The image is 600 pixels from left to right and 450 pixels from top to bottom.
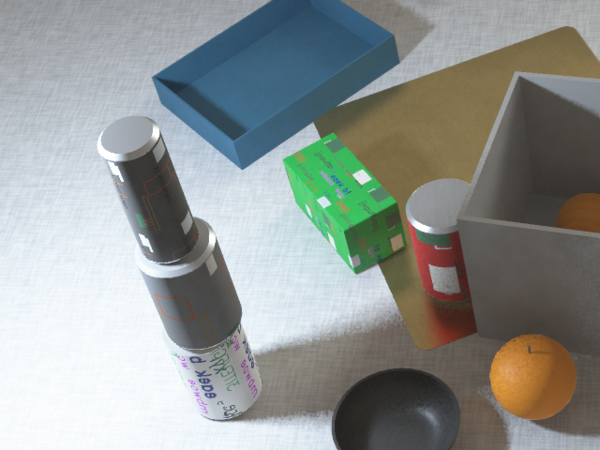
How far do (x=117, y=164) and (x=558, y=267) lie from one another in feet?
1.337

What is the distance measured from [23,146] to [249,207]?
1.083 feet

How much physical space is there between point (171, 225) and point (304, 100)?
0.465 meters

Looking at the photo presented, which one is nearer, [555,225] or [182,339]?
[182,339]

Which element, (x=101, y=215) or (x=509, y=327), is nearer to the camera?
(x=509, y=327)

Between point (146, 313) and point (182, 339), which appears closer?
point (182, 339)

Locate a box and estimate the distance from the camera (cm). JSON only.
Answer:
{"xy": [345, 202], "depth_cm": 147.2}

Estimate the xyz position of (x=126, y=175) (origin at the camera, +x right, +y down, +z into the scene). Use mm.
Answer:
(-142, -40, 1170)

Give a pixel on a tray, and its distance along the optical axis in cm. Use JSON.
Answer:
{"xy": [275, 74], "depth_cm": 174.1}

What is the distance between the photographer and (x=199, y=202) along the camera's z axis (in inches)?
63.75

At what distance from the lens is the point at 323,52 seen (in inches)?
68.89

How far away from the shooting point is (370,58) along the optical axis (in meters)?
1.677

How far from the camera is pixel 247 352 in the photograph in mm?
1370

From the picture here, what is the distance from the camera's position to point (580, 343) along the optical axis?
135.4cm

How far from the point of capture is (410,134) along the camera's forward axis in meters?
1.622

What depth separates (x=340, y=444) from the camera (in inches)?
51.90

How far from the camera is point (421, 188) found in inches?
55.27

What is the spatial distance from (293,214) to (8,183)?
36.8 cm

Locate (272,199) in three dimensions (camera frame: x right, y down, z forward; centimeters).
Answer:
(-3.1, -2.9, 159.8)
